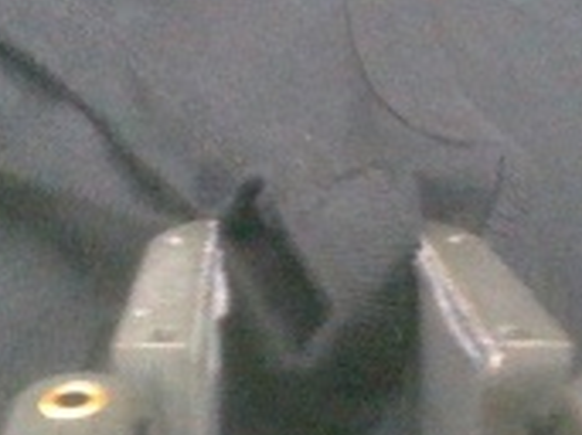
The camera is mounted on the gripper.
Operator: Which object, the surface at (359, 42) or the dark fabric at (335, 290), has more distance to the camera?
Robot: the surface at (359, 42)
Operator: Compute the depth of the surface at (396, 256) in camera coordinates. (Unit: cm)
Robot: about 9.8 centimetres
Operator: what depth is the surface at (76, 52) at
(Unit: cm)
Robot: about 13.1 centimetres
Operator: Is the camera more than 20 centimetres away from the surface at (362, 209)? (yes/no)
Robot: no
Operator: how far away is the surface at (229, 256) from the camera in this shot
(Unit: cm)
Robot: about 10.8 centimetres
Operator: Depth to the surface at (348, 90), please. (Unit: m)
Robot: about 0.146 metres
